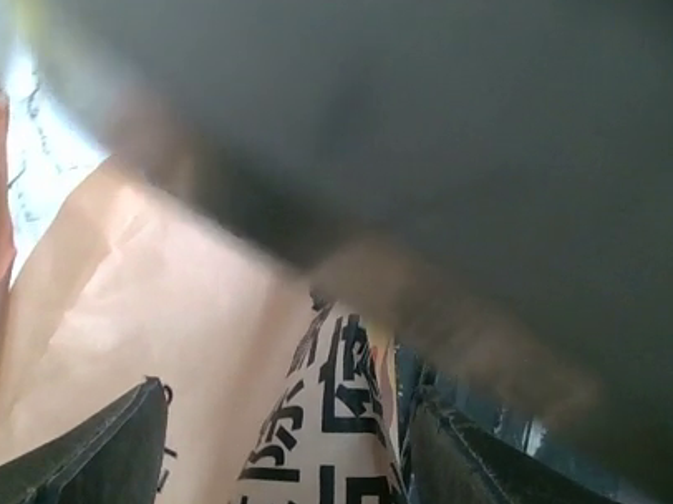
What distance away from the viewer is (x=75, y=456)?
91 mm

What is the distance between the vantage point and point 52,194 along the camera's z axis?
294 mm

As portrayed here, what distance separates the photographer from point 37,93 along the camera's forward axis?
30.3 cm

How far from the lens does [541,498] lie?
0.251ft

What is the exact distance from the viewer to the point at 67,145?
302 millimetres

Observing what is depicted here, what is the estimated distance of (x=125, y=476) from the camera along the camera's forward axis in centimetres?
11.0

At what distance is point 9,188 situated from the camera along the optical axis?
28.8cm
